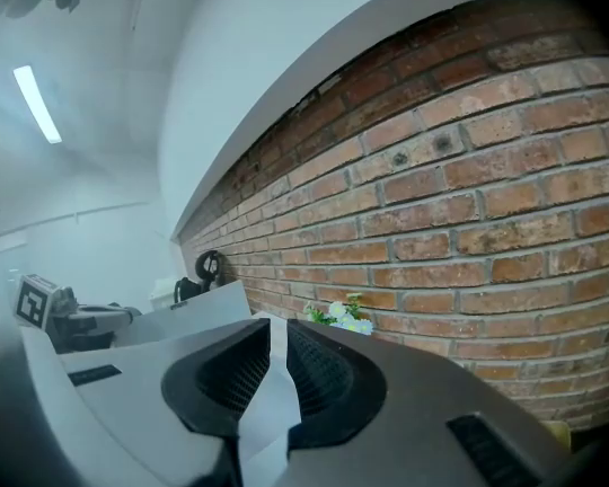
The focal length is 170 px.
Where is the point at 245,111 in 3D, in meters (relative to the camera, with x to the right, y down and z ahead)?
(-0.143, -0.338, 0.348)

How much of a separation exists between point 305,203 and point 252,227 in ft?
1.038

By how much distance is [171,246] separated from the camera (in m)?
2.284

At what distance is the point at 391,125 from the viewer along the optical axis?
28.8 centimetres

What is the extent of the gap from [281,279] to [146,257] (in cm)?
271.3

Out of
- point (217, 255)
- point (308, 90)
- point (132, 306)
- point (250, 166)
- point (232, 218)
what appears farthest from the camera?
point (132, 306)

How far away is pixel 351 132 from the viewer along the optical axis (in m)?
0.345

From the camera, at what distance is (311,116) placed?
0.393 metres

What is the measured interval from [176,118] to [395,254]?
1.525 metres

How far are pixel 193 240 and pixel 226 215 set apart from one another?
0.983 metres

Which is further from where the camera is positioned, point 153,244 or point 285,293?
point 153,244

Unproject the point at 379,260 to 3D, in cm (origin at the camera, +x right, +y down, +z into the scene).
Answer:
(17.1, 4.0, 38.0)

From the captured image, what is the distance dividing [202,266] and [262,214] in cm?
57.6

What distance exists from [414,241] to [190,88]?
47.43 inches

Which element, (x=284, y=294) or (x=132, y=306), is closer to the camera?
(x=284, y=294)

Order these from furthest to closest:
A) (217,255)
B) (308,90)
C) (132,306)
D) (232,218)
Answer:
1. (132,306)
2. (217,255)
3. (232,218)
4. (308,90)

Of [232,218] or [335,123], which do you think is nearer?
[335,123]

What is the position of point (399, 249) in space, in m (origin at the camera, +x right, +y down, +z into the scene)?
(0.202, 0.014, 0.345)

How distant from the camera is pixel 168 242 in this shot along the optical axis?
2.254 metres

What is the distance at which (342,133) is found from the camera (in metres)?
0.359

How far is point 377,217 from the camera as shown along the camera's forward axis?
0.362 m

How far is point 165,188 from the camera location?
1.623 metres

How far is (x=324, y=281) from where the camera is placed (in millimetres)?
504
